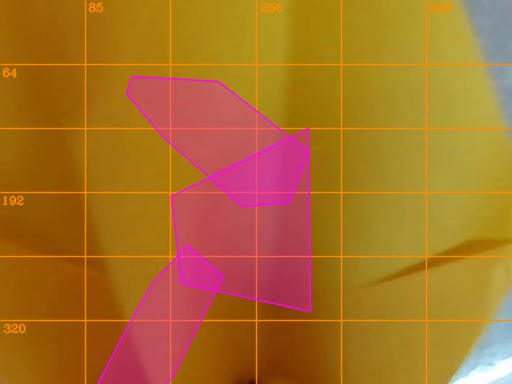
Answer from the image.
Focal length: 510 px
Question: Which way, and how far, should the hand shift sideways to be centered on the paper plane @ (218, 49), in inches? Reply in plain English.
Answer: 0.4 inches right to line up with the paper plane @ (218, 49).

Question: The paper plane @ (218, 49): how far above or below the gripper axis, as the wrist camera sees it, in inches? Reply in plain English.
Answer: Jog 2.2 inches up.

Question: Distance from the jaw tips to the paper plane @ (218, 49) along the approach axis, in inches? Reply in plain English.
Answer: 1.0 inches from the fingertips.

